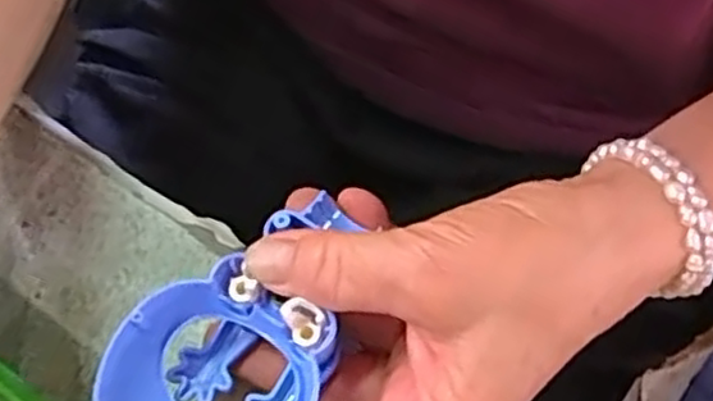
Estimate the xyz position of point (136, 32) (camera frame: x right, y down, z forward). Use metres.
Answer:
(-0.102, -0.079, 0.405)

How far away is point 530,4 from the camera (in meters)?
0.29

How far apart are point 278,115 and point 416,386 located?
0.660 ft

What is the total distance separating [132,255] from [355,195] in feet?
0.28

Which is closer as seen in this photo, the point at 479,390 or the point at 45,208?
the point at 479,390

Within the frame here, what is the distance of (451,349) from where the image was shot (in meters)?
0.23

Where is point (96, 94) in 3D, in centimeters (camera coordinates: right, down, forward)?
(-11.6, -4.8, 39.1)

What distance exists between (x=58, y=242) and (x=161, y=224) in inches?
1.41

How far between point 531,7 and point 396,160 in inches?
5.04

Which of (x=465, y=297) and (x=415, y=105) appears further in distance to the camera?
(x=415, y=105)

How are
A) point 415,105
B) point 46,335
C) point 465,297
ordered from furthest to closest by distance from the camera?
point 415,105, point 46,335, point 465,297

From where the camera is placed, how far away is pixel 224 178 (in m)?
0.40

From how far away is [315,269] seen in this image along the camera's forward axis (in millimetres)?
233

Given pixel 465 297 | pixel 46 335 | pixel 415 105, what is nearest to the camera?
pixel 465 297

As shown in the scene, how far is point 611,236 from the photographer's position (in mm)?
224

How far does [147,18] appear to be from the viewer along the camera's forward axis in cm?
40.8

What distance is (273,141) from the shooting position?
15.86 inches

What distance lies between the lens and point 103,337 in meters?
0.29

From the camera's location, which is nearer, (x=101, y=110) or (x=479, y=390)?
(x=479, y=390)

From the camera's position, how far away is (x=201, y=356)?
0.897 feet

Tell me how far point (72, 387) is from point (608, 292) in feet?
0.60

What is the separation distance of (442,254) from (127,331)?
0.314ft

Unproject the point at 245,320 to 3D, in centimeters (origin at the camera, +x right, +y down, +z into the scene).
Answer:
(-3.3, 3.7, 25.9)
